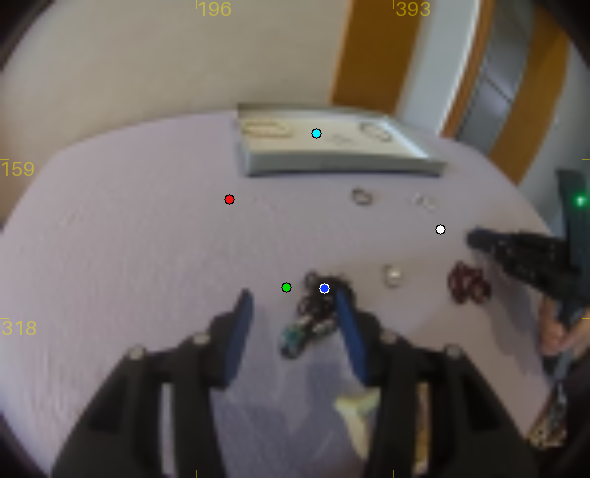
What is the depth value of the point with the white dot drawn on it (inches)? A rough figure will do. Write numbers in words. eight inches
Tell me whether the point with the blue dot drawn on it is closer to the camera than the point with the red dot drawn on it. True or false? true
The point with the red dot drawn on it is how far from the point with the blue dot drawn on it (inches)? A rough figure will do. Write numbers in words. five inches
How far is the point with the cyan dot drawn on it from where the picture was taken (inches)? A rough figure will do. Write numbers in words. twelve inches
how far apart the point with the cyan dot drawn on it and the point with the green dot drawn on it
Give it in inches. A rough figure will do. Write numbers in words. ten inches
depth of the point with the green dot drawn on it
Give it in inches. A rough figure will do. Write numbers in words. six inches
